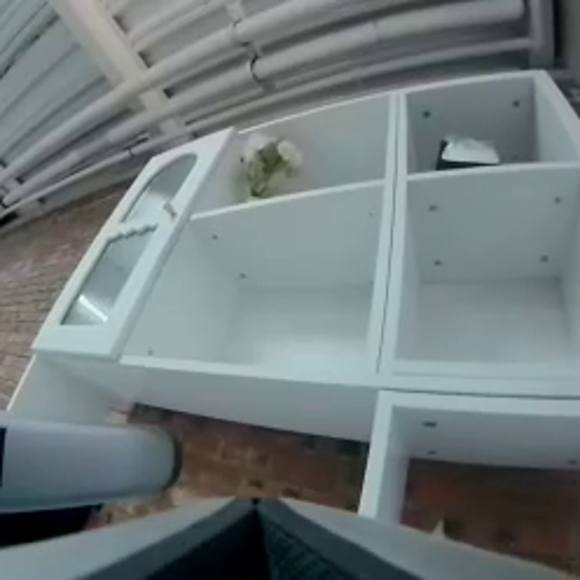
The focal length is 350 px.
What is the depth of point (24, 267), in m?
2.139
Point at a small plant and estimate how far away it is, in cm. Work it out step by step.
Pixel: (270, 162)
Endpoints: (242, 167), (300, 167)
Size in pixels = 300 - 242 = 58 px
Physical size ≈ 14.2 cm
Depth = focal length * physical size / size in pixels = 350 * 14.2 / 58 = 85.7 cm
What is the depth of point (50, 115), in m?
2.316
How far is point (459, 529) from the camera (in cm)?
47.4
